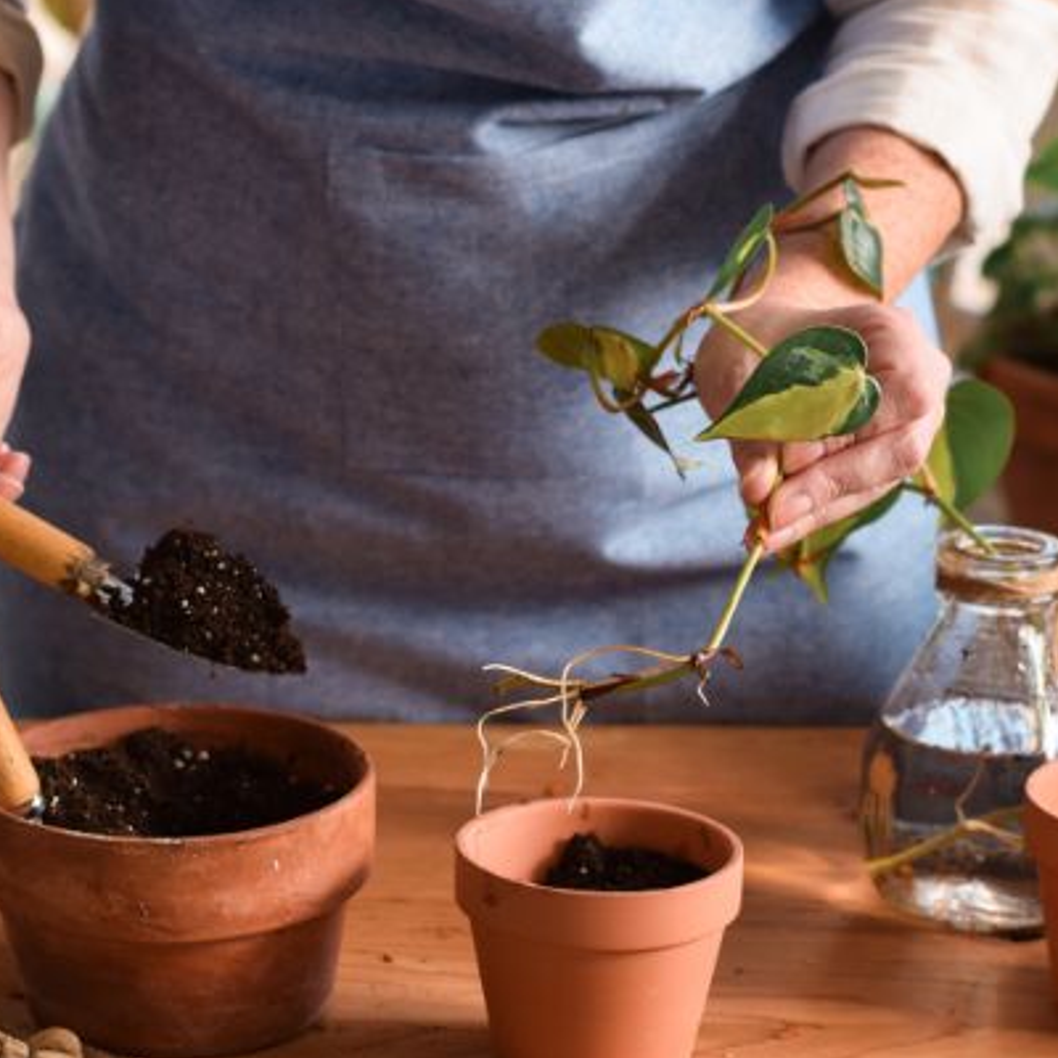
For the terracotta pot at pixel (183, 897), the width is 0.13 m.
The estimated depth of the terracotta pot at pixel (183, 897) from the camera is 1.20 m.
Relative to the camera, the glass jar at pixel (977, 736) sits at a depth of 1.37 m.
